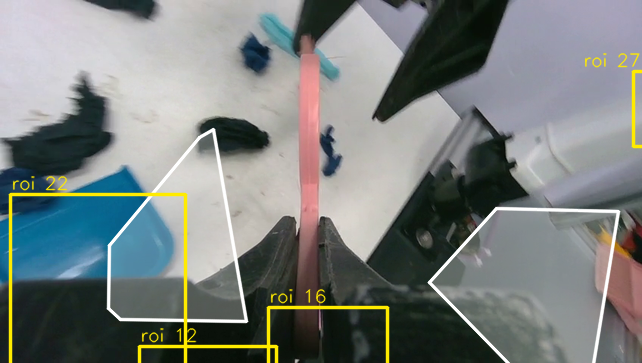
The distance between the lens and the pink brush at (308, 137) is 126 mm.
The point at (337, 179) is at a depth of 458 mm.
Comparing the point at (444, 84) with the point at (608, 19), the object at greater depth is the point at (608, 19).
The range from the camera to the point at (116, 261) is 292 mm.
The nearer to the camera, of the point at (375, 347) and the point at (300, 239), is the point at (375, 347).
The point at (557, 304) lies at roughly 595 mm from the camera.
